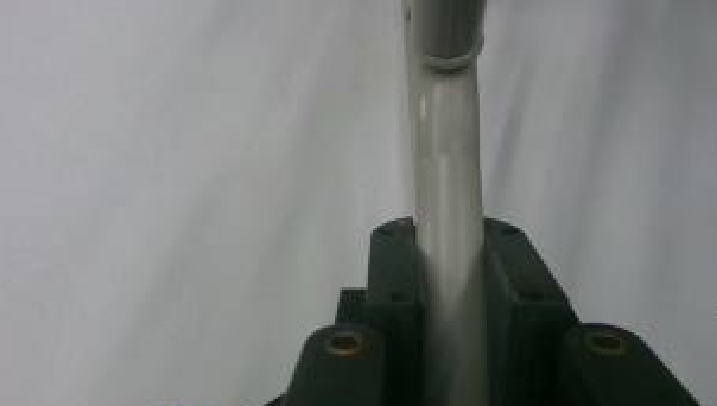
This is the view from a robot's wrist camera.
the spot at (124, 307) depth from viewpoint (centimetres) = 20.6
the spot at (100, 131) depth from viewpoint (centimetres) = 24.8
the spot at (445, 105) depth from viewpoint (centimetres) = 11.3
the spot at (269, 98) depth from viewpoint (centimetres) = 24.3
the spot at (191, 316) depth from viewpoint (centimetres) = 20.0
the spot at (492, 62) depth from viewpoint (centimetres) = 23.4
